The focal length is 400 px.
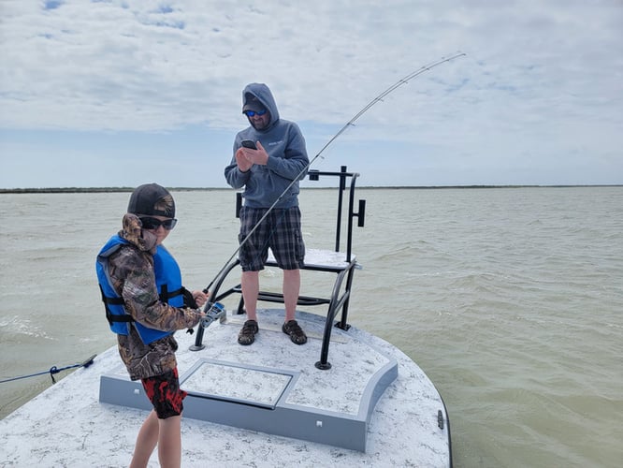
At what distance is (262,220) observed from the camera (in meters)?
2.83

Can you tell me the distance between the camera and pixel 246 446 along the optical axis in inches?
85.4

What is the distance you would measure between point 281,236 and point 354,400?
1.33 metres

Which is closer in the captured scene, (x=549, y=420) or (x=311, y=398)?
(x=311, y=398)

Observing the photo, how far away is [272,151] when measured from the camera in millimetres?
3039

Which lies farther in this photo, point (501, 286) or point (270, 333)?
point (501, 286)

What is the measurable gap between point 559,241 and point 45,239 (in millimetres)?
16479

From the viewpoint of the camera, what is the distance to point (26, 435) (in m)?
2.23

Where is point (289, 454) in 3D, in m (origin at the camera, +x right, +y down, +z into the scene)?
(-0.12, 1.17, 2.11)

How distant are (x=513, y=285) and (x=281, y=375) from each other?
20.6ft

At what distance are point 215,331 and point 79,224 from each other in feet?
57.0

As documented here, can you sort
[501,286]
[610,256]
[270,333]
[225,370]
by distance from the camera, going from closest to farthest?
[225,370] → [270,333] → [501,286] → [610,256]

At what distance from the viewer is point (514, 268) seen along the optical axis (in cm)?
901

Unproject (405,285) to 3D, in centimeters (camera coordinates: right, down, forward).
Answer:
(183, 99, 774)

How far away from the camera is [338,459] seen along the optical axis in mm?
2074

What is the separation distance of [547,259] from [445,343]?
6.46 m

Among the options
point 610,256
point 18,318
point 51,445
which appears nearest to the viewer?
point 51,445

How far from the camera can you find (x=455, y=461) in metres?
2.80

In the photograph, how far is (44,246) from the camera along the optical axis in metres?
11.3

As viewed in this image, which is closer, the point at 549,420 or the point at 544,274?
the point at 549,420

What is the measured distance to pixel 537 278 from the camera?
26.2 ft

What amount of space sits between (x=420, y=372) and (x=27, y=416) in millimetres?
2660

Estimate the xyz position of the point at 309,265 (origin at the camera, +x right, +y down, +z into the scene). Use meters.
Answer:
(-0.02, 0.27, 3.38)
